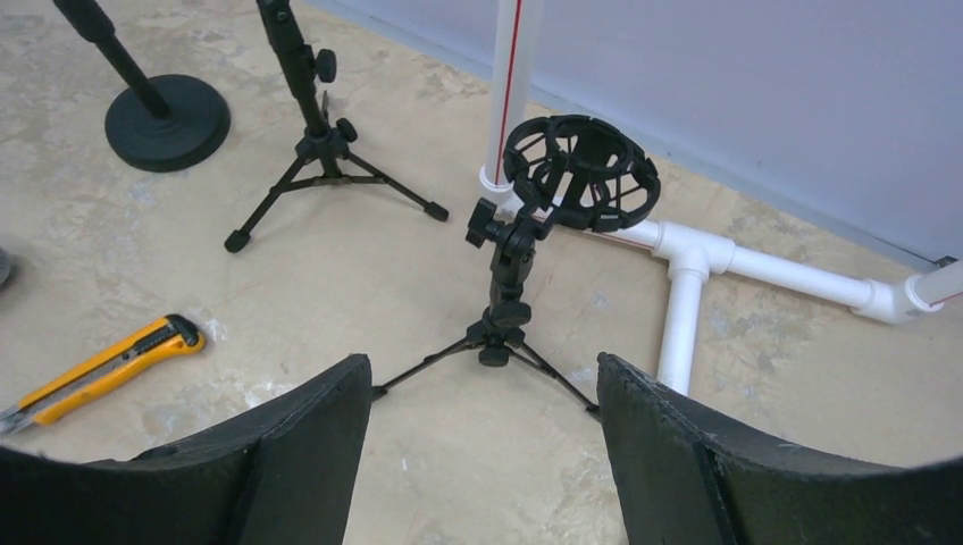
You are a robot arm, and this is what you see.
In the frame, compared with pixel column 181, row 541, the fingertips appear higher.
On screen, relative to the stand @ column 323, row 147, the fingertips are lower.
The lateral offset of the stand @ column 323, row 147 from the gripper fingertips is 13.6 centimetres left.
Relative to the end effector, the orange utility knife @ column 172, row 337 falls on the left.
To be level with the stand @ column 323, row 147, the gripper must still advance 27.5 centimetres.
